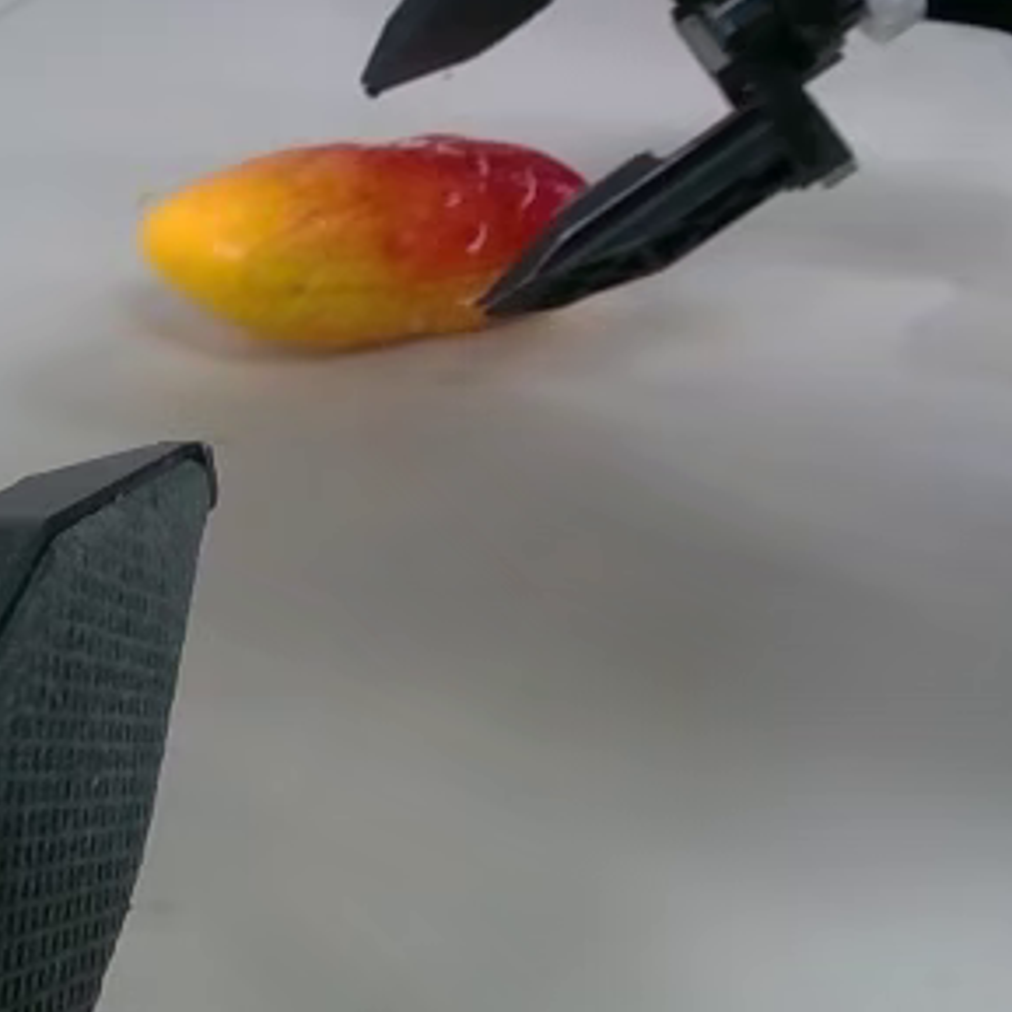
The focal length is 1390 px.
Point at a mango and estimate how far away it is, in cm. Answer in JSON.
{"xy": [327, 246], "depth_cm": 32.3}
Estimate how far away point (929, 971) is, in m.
0.212
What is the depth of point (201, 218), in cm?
32.3
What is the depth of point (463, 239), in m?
0.337
